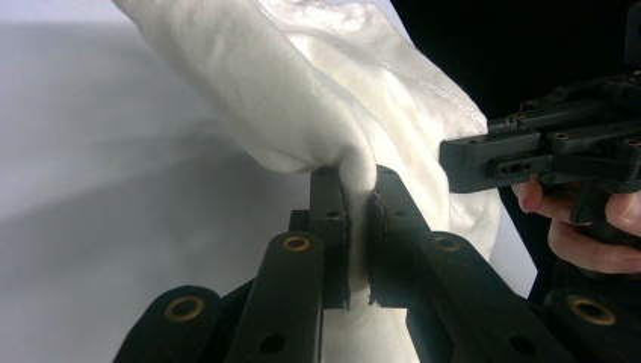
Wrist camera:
Operator: Verify: point x=307, y=256 has smaller depth from the camera than point x=164, y=64.
Robot: yes
Operator: Can you measure point x=295, y=245 to point x=266, y=82 (millimetres)? Just the number.
Robot: 52
Operator: How far away from the viewer does point x=581, y=152 sit (millimetres)? Just the number.
Robot: 134
Operator: Which of these is closer to the viewer: point x=204, y=238 or point x=266, y=82?
Robot: point x=266, y=82
Operator: From point x=164, y=64, how far is point x=47, y=115 (millimetres)? Just the number.
Robot: 76
